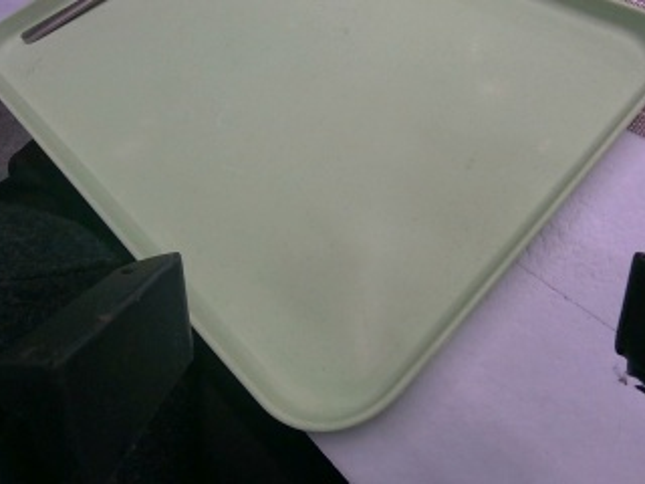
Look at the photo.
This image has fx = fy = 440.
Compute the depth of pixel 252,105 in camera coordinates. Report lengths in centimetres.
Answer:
Approximately 25.7 cm.
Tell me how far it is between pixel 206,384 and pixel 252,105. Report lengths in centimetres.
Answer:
Approximately 15.4 cm.
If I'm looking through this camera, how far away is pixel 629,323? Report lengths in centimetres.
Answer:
Approximately 8.4 cm.
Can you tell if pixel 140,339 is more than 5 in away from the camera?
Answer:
Nope.
